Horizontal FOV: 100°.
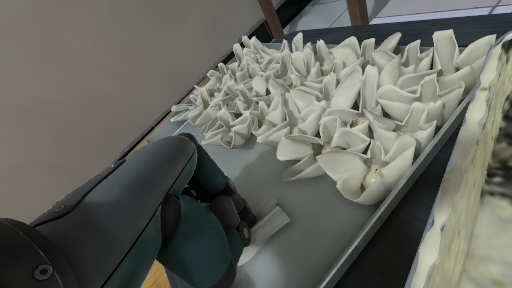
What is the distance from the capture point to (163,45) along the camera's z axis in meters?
0.83

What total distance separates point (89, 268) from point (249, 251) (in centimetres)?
12.7

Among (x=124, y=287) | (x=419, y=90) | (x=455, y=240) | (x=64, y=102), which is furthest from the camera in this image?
(x=64, y=102)

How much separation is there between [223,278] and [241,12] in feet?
3.54

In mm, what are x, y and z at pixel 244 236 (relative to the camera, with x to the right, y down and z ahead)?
(-8, 62, 144)

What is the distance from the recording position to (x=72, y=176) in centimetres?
80.9

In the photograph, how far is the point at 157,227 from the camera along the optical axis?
0.267 feet

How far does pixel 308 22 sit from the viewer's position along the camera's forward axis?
1011 mm

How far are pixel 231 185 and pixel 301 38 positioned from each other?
0.22 meters

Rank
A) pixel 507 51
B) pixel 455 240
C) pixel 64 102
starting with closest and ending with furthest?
pixel 455 240
pixel 507 51
pixel 64 102

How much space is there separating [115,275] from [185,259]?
3.2 centimetres

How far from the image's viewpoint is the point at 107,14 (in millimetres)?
710

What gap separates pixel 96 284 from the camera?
59 millimetres

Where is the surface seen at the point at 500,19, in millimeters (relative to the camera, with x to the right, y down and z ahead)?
(221, -112, 194)

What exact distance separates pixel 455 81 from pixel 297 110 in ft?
0.37

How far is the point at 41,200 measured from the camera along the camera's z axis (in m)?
0.78

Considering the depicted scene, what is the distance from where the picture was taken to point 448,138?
15.4 centimetres

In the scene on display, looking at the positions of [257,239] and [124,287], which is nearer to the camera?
[124,287]

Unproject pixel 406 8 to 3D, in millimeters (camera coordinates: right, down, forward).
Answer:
(300, -270, 427)

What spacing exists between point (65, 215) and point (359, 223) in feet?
0.52

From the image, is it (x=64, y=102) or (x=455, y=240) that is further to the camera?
(x=64, y=102)

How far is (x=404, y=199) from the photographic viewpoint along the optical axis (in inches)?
5.70

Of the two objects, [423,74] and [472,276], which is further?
[423,74]
